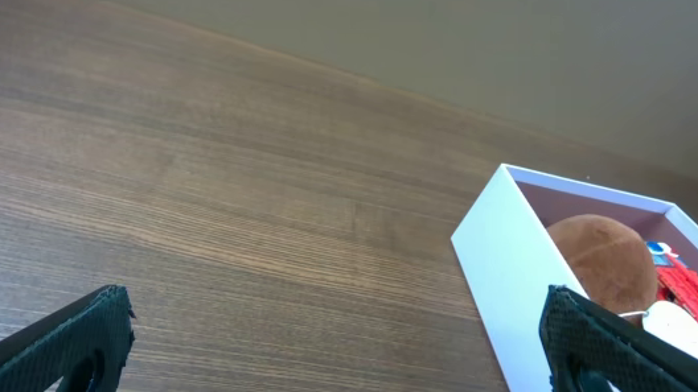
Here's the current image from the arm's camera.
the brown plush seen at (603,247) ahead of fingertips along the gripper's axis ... 183 millimetres
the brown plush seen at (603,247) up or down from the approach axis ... down
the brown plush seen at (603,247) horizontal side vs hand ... right
